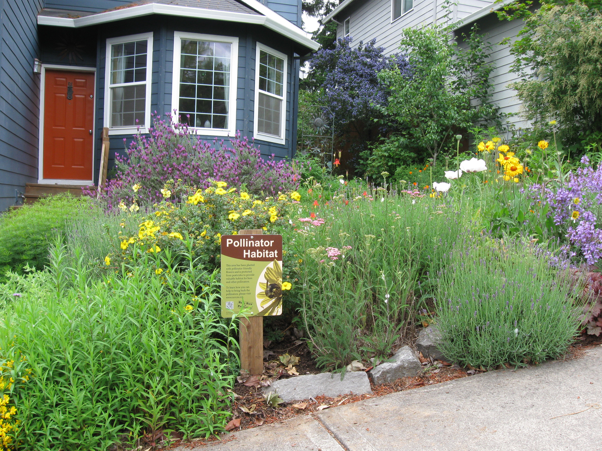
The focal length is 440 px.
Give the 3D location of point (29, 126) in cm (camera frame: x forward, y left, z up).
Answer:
(825, 510, 186)

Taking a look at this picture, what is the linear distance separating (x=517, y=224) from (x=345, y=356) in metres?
2.16

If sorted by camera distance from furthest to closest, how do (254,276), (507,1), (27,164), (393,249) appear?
(507,1)
(27,164)
(393,249)
(254,276)

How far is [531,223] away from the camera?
390cm

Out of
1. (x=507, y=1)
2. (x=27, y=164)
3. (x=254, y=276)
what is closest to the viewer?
(x=254, y=276)

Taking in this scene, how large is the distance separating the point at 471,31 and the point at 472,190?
8.29 metres

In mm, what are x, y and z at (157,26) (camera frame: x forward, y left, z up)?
(8516, 2773, 3848)

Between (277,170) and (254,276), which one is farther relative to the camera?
(277,170)

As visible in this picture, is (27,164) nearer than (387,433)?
No

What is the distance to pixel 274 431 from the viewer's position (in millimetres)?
2289

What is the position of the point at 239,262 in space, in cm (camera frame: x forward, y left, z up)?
(274, 38, -23)

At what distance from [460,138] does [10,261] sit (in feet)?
15.3

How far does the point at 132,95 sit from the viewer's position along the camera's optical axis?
29.0 ft

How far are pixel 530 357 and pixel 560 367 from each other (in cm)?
18

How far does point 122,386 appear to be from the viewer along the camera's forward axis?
2.23 metres

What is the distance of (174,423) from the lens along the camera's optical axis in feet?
7.66

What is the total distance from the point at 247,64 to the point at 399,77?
13.8ft

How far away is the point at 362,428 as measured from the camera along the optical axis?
2209 millimetres

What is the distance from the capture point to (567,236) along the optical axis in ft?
11.6

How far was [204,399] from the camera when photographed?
7.75ft

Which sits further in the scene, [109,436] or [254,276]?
[254,276]

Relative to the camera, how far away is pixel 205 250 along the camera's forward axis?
312 centimetres

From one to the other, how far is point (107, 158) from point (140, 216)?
4.49m
